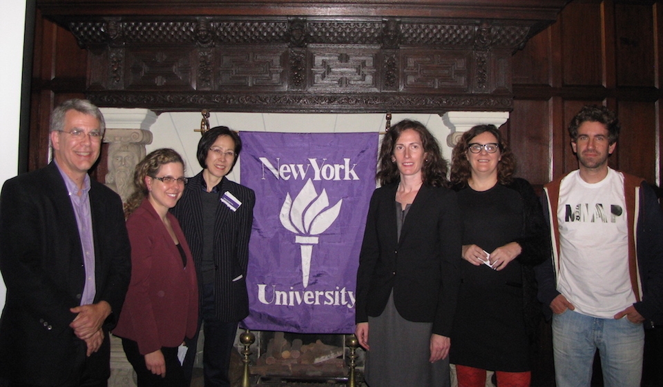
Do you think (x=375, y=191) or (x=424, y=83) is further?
(x=424, y=83)

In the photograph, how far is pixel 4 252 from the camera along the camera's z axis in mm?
1419

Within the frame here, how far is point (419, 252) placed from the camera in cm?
163

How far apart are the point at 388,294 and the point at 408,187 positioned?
18.9 inches

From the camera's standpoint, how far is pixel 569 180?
2018mm

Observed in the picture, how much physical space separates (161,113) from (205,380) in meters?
1.74

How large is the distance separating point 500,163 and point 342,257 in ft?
3.55

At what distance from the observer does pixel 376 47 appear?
2.45 metres

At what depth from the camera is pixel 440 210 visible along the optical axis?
1660 millimetres

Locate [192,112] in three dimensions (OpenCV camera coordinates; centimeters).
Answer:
(-98, -57, 275)

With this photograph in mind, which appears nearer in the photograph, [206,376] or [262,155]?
[206,376]

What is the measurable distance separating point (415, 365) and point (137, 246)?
128 cm

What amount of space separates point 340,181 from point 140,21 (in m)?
1.54

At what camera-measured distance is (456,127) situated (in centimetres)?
244

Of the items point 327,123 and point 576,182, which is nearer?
point 576,182

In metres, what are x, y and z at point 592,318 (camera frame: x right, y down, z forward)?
(1.25, 0.60, 1.88)

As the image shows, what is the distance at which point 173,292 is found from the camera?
171 cm

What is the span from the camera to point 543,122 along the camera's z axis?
106 inches

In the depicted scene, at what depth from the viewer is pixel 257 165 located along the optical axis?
8.18ft

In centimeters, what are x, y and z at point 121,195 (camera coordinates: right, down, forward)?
(-127, 1, 238)

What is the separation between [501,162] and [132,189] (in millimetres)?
2115
